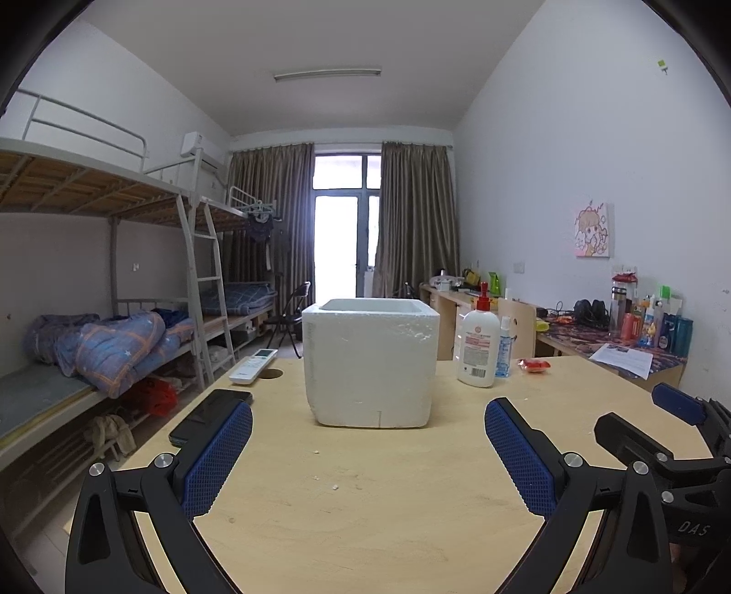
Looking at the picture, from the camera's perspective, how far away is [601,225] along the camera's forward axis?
103.6cm

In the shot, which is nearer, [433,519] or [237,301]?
[433,519]

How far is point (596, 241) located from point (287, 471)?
165.9 centimetres

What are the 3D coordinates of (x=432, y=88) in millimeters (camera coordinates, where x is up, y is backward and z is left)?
(2625, -2360, -747)

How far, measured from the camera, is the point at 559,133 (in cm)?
120.2

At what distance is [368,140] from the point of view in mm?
3361

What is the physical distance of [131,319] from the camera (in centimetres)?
111.7

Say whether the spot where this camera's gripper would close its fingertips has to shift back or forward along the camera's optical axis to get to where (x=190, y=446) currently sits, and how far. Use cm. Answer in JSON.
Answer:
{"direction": "back", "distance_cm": 6.0}

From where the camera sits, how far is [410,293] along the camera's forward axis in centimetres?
328.1

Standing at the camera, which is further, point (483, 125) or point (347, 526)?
point (483, 125)

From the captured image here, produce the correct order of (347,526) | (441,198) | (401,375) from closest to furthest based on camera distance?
(347,526), (401,375), (441,198)

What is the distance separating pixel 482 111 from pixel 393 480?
11.133ft

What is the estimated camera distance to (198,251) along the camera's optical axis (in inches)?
120.09

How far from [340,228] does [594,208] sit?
3193 mm

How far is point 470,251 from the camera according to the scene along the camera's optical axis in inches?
122.77

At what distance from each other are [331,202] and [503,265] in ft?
8.171

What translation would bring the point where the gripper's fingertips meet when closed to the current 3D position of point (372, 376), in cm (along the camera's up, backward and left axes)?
(-3.7, -21.6, -0.7)

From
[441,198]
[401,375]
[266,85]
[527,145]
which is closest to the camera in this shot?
[401,375]

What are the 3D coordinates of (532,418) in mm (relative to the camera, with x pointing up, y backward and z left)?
(-155, -362, -254)

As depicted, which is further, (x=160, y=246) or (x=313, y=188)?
(x=313, y=188)

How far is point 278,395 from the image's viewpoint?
45.1 centimetres

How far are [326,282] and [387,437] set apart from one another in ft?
11.913

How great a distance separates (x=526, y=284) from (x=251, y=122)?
3.923 metres

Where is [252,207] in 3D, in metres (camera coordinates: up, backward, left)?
(1.170, -2.626, 1.206)

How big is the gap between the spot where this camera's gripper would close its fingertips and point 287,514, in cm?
17.7

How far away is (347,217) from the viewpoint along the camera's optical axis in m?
3.727

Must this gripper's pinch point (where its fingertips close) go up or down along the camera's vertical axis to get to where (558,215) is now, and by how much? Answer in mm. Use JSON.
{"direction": "up", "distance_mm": 698}
